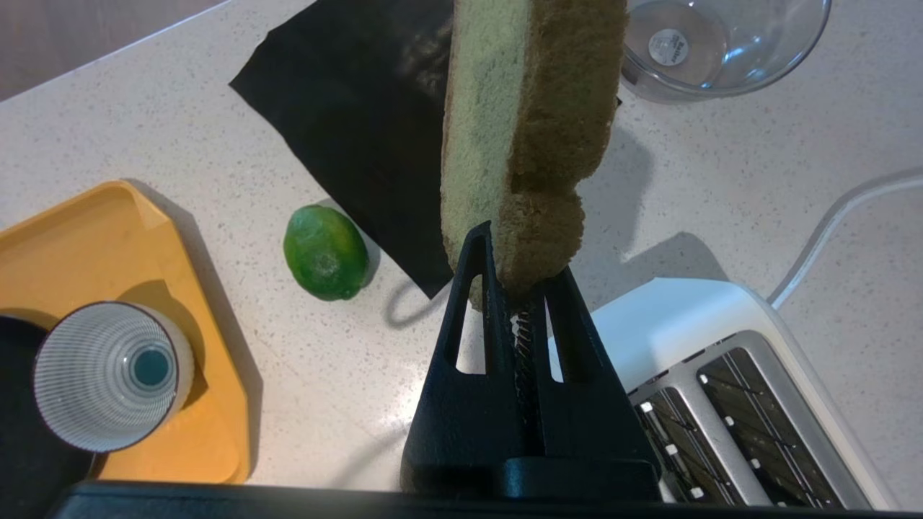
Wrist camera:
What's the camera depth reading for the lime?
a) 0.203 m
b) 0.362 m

b)

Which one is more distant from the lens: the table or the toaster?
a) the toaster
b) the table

b)

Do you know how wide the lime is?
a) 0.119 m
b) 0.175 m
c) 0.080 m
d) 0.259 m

c)

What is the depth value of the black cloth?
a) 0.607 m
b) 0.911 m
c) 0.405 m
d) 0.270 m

c)

